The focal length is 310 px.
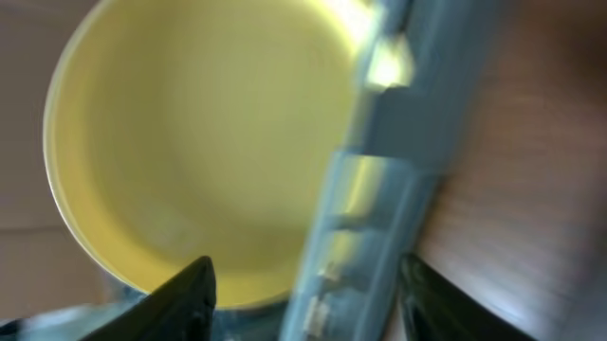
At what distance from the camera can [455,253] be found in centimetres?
19.4

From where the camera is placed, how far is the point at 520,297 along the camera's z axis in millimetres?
168

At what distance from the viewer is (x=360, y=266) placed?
0.630 feet

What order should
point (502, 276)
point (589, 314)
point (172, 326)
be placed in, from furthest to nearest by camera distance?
1. point (502, 276)
2. point (589, 314)
3. point (172, 326)

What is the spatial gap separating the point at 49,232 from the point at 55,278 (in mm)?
111

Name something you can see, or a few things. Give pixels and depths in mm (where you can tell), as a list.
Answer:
- plate (210, 142)
- rack wall (380, 189): 173 mm

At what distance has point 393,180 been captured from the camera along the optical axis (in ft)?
0.579

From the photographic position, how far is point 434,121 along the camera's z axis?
18.4 centimetres

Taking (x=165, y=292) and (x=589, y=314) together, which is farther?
(x=589, y=314)

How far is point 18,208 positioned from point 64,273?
16.9 centimetres

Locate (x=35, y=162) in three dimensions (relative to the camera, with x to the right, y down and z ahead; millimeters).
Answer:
(-475, -12, 545)

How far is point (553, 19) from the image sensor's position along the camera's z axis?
163 mm

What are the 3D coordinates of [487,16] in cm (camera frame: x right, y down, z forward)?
(11.1, -9.2, 18.2)

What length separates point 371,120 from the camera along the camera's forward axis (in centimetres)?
14.5

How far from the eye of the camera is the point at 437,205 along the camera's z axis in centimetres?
20.4

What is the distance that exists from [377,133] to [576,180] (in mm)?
103

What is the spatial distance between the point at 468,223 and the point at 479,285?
0.037 meters
